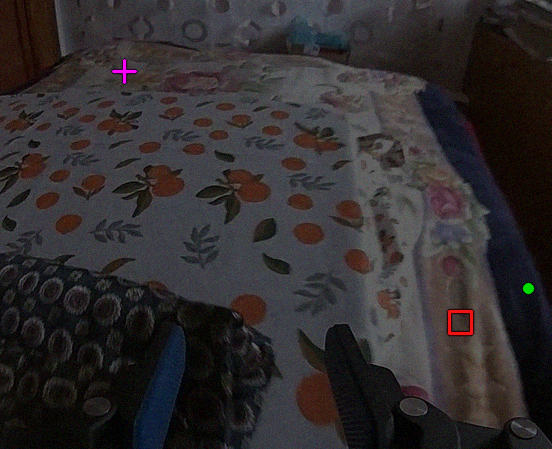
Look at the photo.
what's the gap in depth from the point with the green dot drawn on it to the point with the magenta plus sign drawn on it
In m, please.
I'd say 0.61 metres.

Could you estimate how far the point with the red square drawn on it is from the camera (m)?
Looks like 0.54 metres.

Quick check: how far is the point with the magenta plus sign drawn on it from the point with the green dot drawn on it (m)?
1.32 metres

